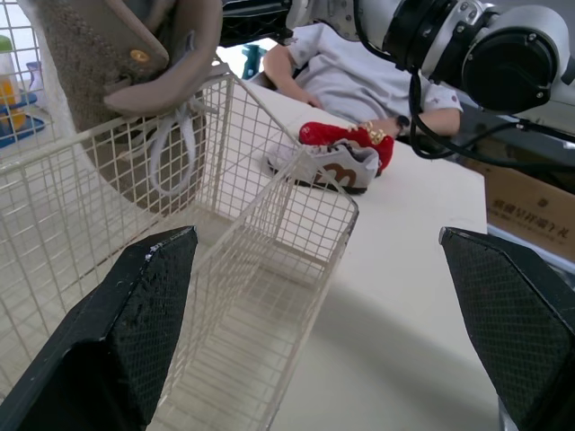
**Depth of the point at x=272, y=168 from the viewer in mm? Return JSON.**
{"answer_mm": 544}

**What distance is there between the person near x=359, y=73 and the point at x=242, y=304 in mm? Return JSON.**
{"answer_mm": 911}

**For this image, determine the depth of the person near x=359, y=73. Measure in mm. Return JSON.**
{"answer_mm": 1050}

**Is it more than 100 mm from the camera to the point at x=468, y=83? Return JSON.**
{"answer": true}

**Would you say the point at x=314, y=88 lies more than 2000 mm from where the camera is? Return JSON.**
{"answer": false}

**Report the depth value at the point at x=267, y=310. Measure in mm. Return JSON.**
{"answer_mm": 338}

